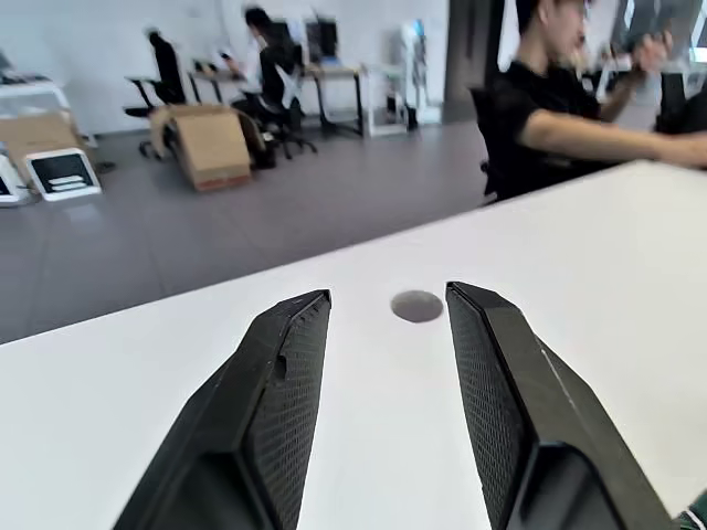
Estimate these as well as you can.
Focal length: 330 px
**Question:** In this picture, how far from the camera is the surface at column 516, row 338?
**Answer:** 2.6 inches

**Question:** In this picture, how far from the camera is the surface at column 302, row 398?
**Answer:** 2.9 inches

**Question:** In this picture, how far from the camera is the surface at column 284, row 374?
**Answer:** 2.6 inches

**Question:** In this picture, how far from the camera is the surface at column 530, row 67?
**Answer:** 34.6 inches

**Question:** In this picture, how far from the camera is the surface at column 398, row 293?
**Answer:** 14.8 inches

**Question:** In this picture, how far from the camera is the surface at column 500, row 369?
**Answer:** 2.4 inches

